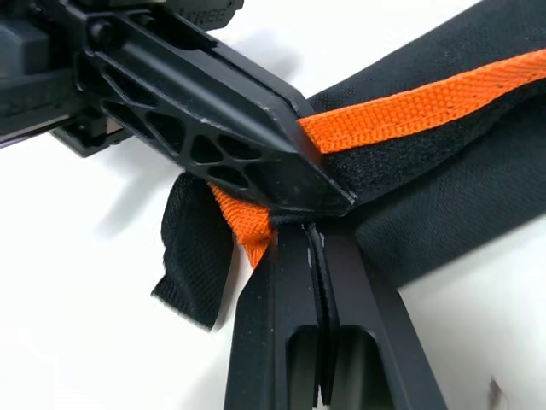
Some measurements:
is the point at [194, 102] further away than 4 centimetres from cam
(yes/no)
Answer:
Yes.
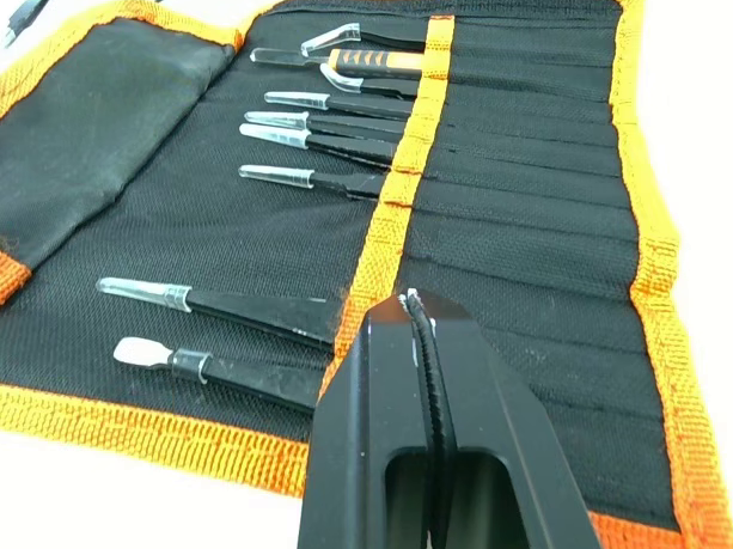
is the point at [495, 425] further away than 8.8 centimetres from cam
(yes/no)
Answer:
No.
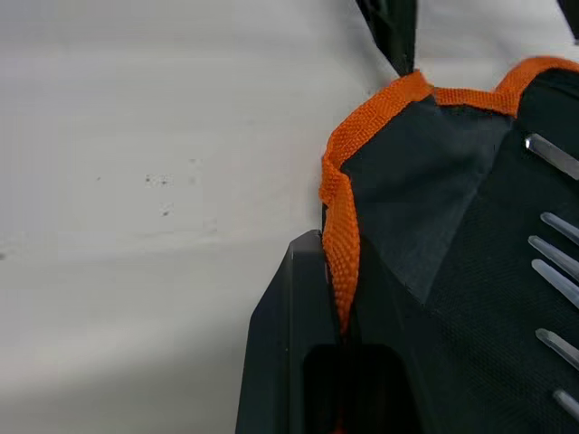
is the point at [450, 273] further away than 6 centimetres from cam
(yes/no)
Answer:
Yes.
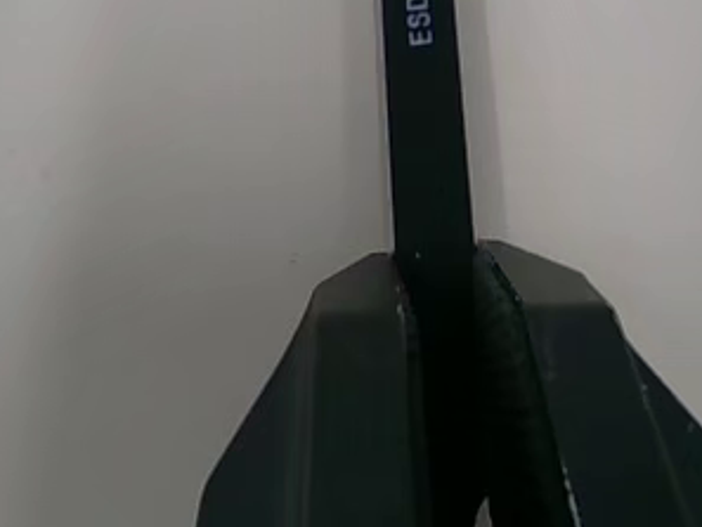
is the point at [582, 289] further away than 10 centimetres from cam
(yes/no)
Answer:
No.
